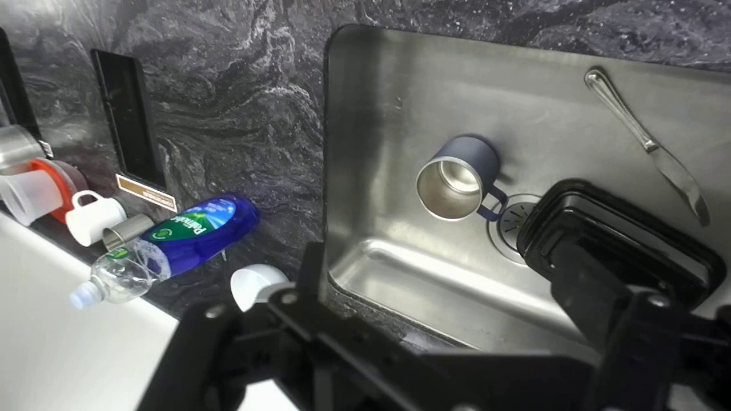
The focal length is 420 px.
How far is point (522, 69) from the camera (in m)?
0.530
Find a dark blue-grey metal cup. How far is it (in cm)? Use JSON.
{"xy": [477, 157], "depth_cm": 54.5}
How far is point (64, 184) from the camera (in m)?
0.941
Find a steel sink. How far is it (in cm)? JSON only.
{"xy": [393, 97], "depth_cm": 63.8}
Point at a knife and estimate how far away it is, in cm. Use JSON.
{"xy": [625, 120], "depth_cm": 49.4}
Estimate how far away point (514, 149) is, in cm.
57.6
